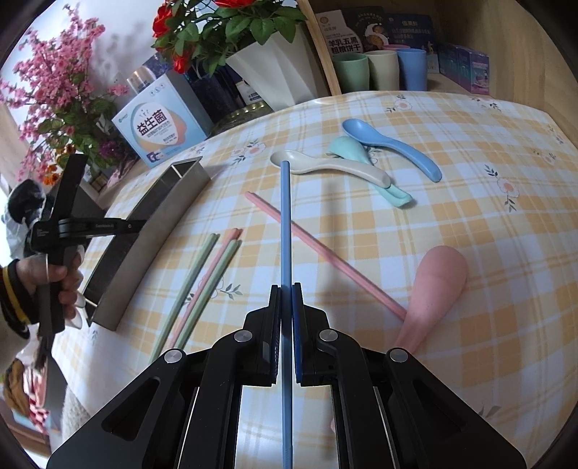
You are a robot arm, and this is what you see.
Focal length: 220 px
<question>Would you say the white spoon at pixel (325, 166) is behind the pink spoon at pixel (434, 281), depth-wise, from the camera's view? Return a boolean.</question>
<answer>True</answer>
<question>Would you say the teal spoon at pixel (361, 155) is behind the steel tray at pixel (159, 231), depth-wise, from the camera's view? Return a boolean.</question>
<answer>False</answer>
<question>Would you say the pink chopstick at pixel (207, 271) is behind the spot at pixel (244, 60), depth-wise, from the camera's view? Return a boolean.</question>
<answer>False</answer>
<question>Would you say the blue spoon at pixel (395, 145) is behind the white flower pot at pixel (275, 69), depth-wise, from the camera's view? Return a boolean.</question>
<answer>False</answer>
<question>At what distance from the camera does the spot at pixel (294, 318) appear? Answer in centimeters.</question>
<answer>Around 9.2 cm</answer>
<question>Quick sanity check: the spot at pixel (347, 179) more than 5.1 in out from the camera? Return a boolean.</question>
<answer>True</answer>
